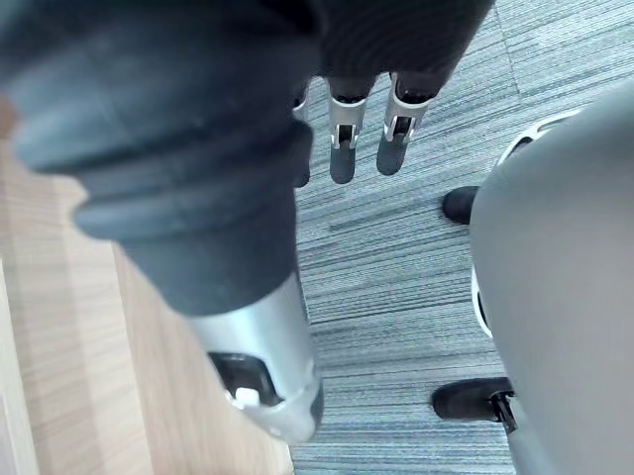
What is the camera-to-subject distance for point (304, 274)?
0.655 meters

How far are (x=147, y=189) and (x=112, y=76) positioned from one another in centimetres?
1.6

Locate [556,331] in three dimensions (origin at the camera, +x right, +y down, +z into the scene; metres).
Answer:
(0.090, 0.029, 0.108)

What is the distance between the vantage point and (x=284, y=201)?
6.2 centimetres

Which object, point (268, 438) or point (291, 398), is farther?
point (268, 438)

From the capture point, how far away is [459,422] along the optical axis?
552mm

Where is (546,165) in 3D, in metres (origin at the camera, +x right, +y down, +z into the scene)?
(0.088, -0.032, 0.111)

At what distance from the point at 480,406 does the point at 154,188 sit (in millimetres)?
628

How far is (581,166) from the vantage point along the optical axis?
100 mm

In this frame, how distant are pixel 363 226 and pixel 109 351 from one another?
25.50 inches

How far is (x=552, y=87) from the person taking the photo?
48.5 centimetres

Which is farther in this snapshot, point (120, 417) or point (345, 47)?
point (120, 417)

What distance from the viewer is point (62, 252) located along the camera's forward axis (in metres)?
0.660

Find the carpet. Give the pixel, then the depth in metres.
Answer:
[416,257], 0.569 metres

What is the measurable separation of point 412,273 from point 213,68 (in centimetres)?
57.4

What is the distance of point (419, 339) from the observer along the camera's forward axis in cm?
57.1

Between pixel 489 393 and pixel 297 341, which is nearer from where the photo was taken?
pixel 297 341

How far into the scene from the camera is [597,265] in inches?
3.71
